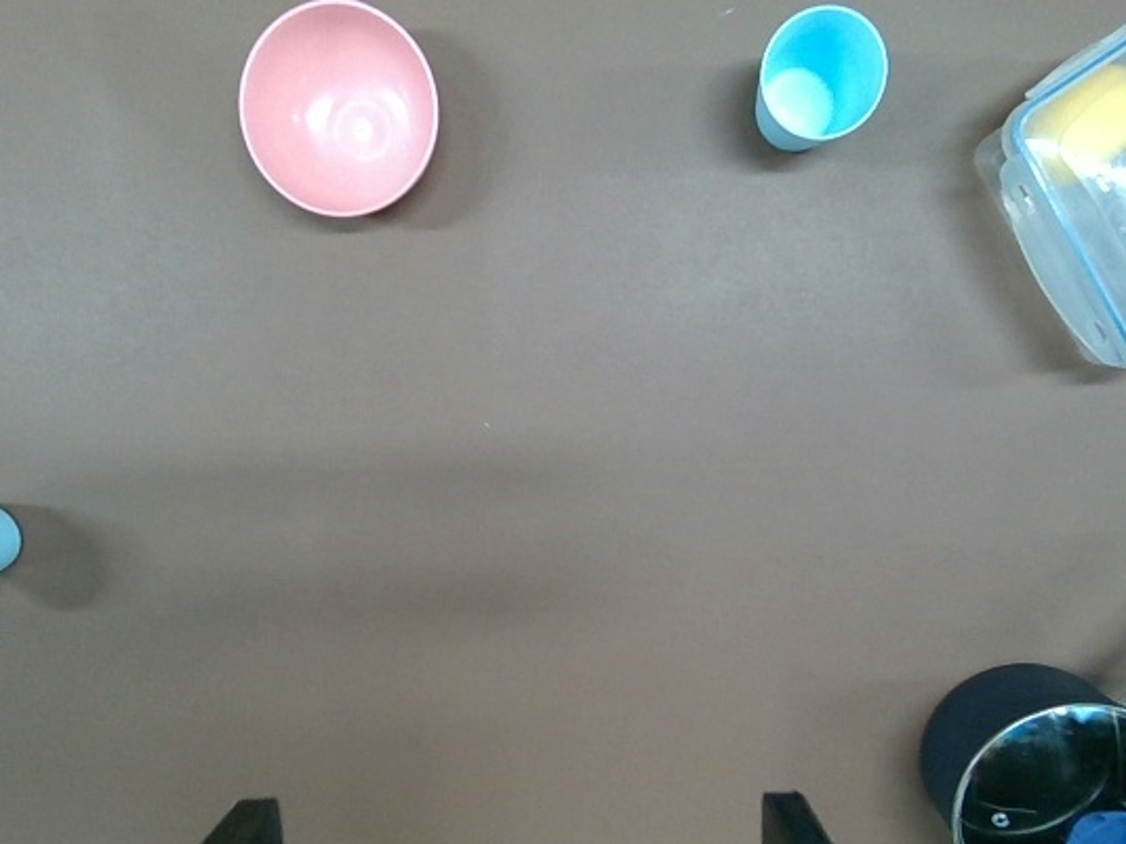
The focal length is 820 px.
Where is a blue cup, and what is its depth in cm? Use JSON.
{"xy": [823, 62], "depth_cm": 54.6}
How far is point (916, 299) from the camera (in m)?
0.593
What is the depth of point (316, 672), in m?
0.677
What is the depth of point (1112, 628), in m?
0.638
